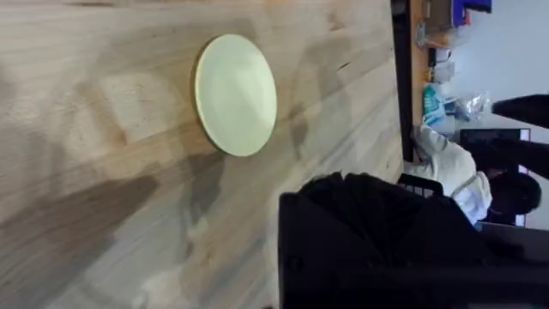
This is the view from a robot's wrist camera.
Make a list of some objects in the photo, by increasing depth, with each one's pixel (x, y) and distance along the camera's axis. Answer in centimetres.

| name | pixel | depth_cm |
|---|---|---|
| pale yellow plate | [236, 101] | 29.8 |
| teal plastic package | [433, 107] | 192.4 |
| clear plastic bag | [460, 36] | 194.9 |
| clear plastic bag | [471, 108] | 201.8 |

